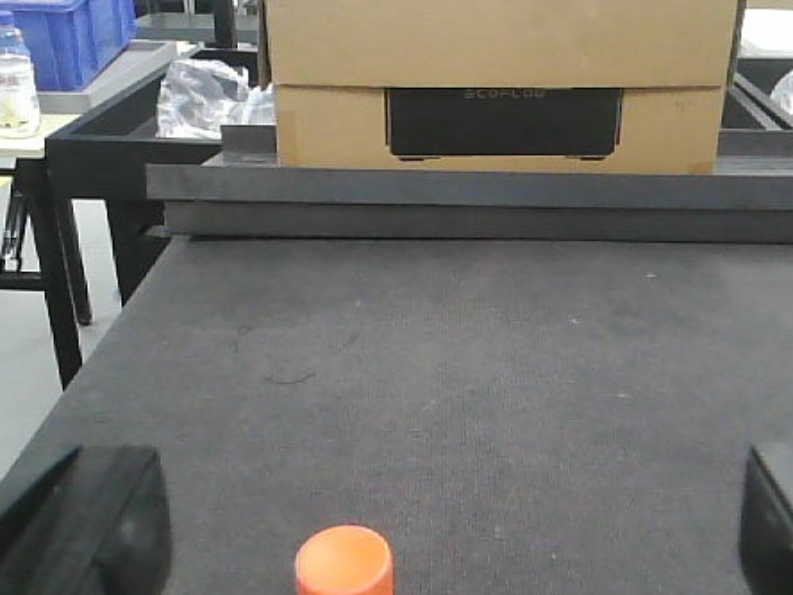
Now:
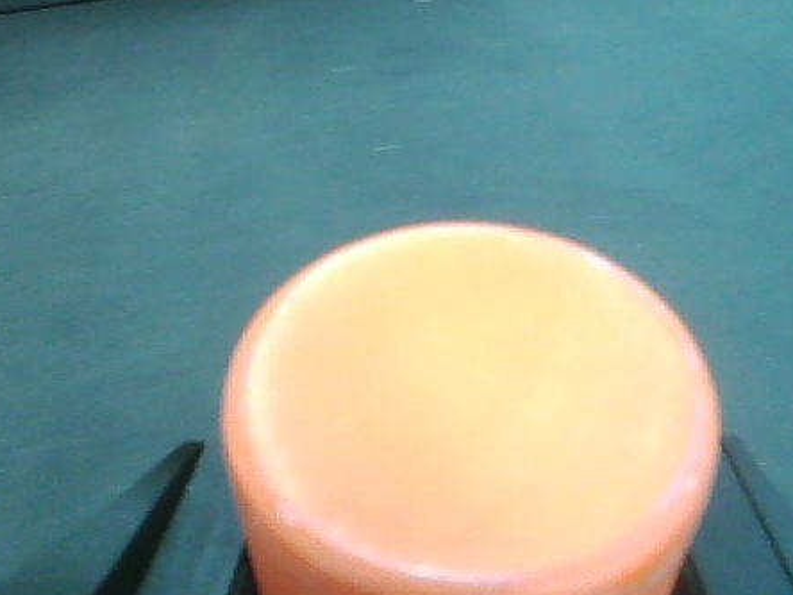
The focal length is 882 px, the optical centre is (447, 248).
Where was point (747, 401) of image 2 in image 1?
out of view
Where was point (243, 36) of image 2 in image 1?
[480, 283]
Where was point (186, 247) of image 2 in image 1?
[423, 455]
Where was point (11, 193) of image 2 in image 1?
[264, 383]
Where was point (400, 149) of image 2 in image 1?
[634, 399]
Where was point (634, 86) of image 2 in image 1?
out of view
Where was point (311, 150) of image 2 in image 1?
[545, 387]
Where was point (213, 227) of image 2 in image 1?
[450, 441]
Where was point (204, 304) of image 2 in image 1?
[440, 511]
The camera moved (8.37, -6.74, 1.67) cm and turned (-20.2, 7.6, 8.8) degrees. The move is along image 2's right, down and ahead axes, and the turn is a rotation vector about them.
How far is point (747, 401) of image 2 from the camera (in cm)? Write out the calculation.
Same point in image 1: out of view, so can't triangulate
Depth ≈ 49.4 cm
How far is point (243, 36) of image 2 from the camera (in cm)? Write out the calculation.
Same point in image 1: (480, 283)
Lens distortion: small
Without the rotation = (480, 283) rotated by (20.2, -7.6, -8.8) degrees = (341, -34)
Shift in x = 341 − 243 = 98 px
Pixels from centre = 341 − 447 = -106 px
Depth = (focal length × move right − pixels from centre × move ahead) / shift = (882 × 8.37 − (-106) × 1.67) / 98 = (7382.34 − (-177.02)) / 98 = 7559.36 / 98 = 77.1 cm
